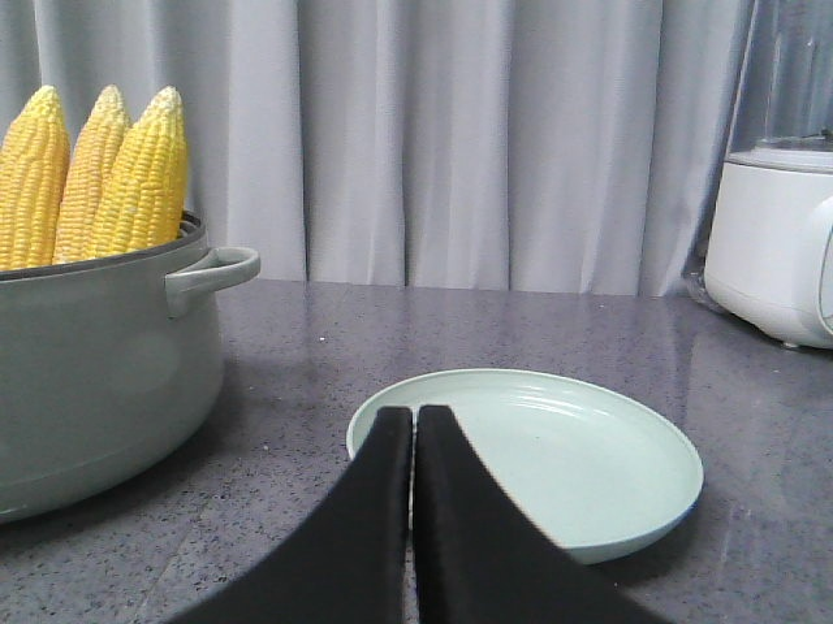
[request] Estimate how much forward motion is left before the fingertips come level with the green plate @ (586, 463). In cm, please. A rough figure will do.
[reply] about 22 centimetres
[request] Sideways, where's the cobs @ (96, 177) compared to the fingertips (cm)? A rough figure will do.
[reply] left: 21 centimetres
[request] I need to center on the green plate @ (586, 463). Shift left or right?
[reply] right
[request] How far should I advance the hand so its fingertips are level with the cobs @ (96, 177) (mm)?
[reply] about 331 millimetres
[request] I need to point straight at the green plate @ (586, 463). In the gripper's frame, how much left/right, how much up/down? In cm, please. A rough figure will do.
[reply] right: 10 centimetres, then down: 17 centimetres
